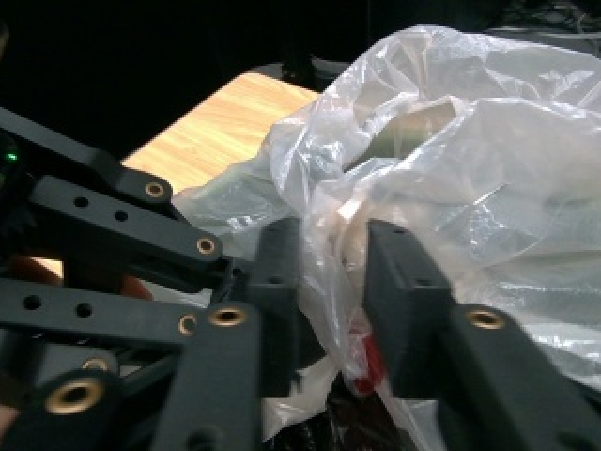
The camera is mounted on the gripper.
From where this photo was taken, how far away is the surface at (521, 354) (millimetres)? 62 mm
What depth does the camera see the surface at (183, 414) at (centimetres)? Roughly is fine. 5 cm
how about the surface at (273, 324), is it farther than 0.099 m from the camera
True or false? False
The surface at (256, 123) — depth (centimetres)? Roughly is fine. 56 cm
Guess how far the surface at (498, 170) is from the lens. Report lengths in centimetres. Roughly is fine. 15 cm
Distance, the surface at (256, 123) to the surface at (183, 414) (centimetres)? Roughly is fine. 54 cm
